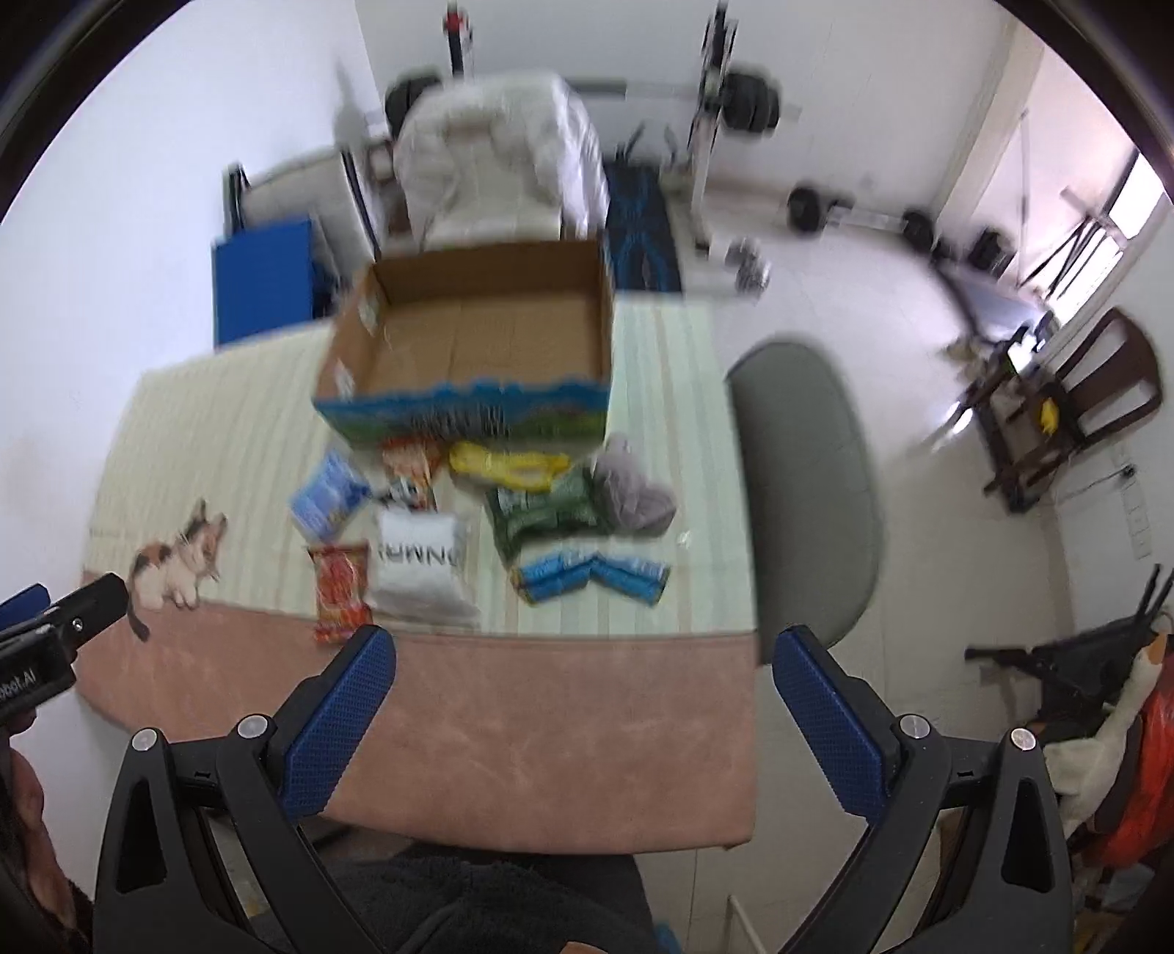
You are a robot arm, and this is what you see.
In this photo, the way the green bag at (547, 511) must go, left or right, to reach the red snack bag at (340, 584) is left.
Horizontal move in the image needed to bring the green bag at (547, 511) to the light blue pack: left.
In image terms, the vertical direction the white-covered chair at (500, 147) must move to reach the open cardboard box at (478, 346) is down.
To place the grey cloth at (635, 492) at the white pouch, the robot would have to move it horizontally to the left in the image.
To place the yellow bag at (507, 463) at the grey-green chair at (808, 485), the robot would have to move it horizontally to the right in the image.
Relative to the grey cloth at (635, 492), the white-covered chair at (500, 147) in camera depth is farther.
